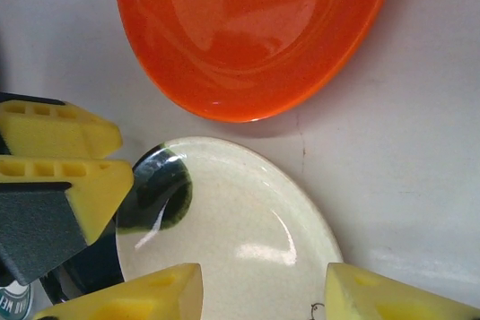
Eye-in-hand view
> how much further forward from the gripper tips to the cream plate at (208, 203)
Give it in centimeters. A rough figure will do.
For the fingertips to be even with the cream plate at (208, 203), the arm must advance 10 centimetres.
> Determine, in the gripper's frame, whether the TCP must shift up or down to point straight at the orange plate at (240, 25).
In the gripper frame, pointing straight at the orange plate at (240, 25) requires the gripper to move up.
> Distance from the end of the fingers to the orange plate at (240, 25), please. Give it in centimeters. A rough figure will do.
The orange plate at (240, 25) lies roughly 12 centimetres from the fingertips.
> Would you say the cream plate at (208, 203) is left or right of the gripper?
Aligning the TCP with the cream plate at (208, 203) requires a shift to the left.
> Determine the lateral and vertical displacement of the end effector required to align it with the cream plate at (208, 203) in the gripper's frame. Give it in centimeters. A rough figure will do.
The alignment correction needed for the cream plate at (208, 203) in the end effector's frame is 3 centimetres to the left and 4 centimetres down.
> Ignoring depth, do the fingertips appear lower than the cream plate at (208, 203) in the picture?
Yes.
